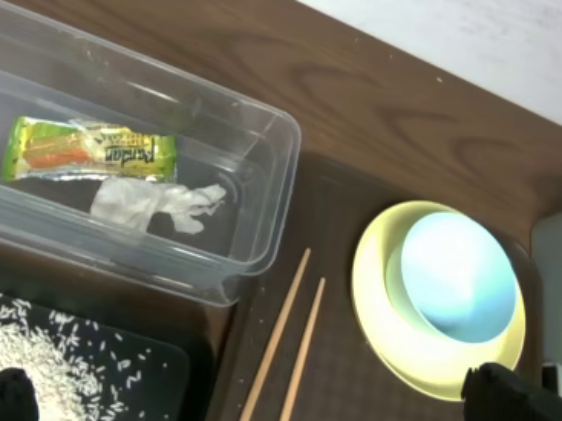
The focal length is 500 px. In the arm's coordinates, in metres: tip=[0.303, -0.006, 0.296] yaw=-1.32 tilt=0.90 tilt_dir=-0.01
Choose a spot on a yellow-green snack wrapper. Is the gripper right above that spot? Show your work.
Yellow-green snack wrapper: pixel (81, 149)
Spot straight below the gripper: (113, 417)
Offset right in the picture ~ -0.050 m
Offset up in the picture ~ 0.204 m
Picture right, in the arm's axes = (cos(yaw), sin(yaw)) = (cos(-1.32), sin(-1.32)) = (0.248, -0.969)
Picture up, in the arm's axes = (-sin(yaw), cos(yaw)) = (0.969, 0.248)
Move = offset right * picture right + offset up * picture up = -0.050 * (0.248, -0.969) + 0.204 * (0.969, 0.248) = (0.185, 0.099) m
New position = tip + move = (0.303, -0.006) + (0.185, 0.099) = (0.488, 0.093) m
Length of the move = sqrt(0.185**2 + 0.099**2) = 0.210 m
Lined up (within 0.02 m)? 0.210 >= 0.02, so no
